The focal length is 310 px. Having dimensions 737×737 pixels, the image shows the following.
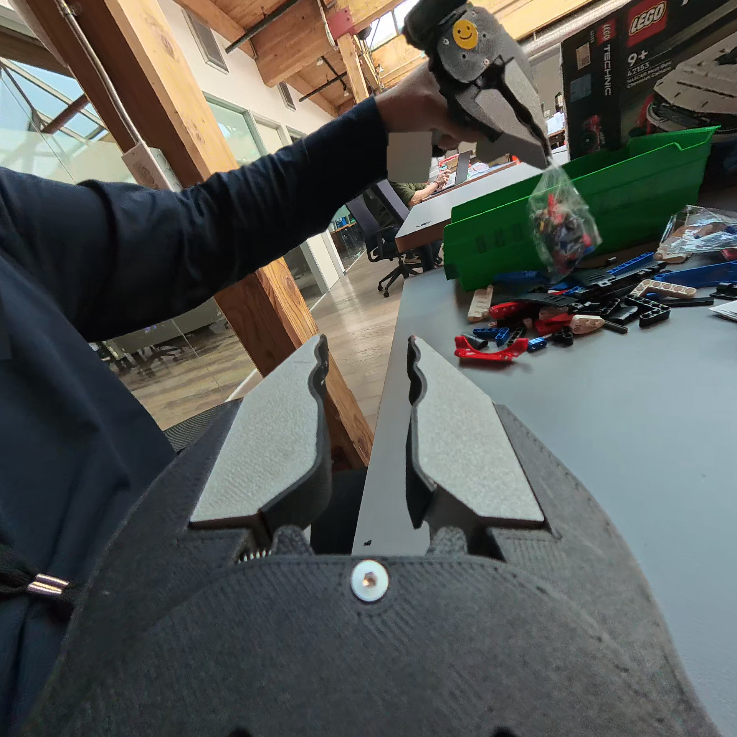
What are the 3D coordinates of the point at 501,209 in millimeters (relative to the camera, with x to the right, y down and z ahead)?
(168, -202, 391)

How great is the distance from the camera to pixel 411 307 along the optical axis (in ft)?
1.672

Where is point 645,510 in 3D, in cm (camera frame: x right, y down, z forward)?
(13.0, 6.7, 14.5)

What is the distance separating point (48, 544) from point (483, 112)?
0.469 m

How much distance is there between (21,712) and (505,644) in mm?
234

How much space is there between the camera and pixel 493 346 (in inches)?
12.40

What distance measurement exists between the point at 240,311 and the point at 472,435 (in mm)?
886

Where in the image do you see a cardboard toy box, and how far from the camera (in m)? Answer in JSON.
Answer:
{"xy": [646, 71], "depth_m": 0.423}

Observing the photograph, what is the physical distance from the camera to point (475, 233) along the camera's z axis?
417 millimetres

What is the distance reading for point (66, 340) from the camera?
23.6cm

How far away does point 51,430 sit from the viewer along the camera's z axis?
0.207 metres

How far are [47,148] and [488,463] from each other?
139.65 inches

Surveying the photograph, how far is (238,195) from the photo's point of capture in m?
0.328

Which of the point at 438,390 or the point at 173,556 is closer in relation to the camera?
the point at 173,556

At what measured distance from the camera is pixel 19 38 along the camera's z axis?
2.001m

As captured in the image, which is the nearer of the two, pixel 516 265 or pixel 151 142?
pixel 516 265

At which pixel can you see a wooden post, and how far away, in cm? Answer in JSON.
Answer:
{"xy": [178, 115], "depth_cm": 66.2}

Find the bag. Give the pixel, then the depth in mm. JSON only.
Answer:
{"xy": [562, 223], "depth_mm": 287}

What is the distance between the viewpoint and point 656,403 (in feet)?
0.625

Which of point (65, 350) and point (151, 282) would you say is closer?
point (65, 350)

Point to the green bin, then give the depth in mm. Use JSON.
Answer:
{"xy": [638, 187], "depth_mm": 350}
